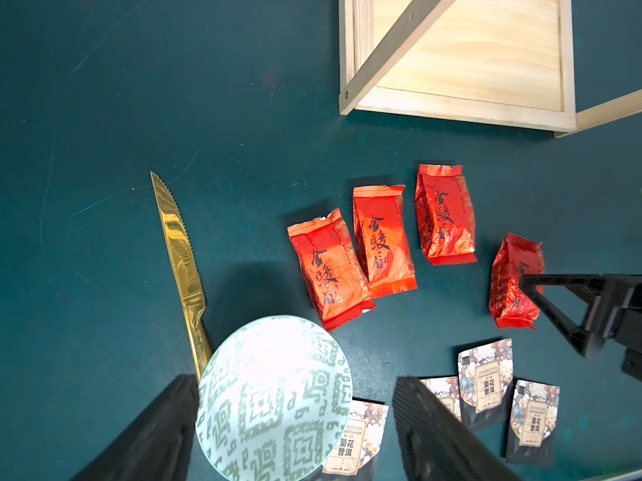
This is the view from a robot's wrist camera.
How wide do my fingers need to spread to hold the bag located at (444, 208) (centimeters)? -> 6 cm
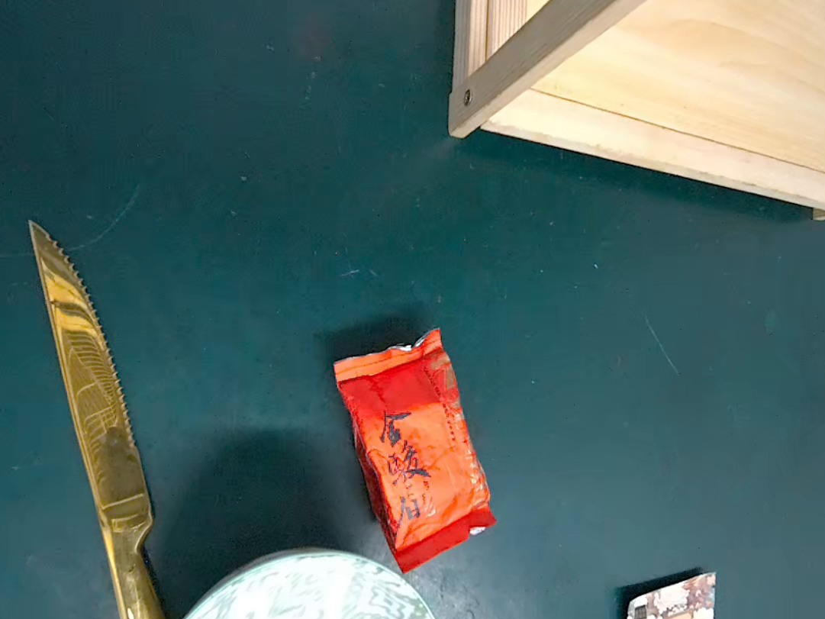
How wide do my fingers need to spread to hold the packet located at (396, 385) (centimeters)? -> 5 cm
